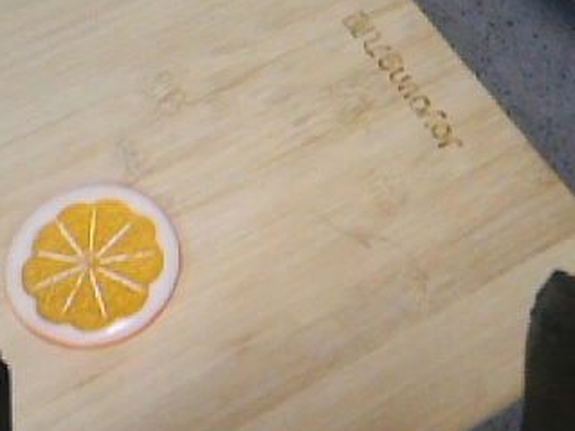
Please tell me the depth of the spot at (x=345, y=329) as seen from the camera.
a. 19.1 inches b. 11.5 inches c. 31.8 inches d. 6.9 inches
b
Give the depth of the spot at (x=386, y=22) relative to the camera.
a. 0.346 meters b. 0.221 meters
a
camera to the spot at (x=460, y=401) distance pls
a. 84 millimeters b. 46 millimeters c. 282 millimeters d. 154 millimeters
c
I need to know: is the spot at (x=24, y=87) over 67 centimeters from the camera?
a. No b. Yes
a
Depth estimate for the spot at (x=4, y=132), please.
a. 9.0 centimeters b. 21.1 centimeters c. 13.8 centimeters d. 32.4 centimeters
d
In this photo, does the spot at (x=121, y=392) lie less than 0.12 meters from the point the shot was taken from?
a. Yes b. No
b
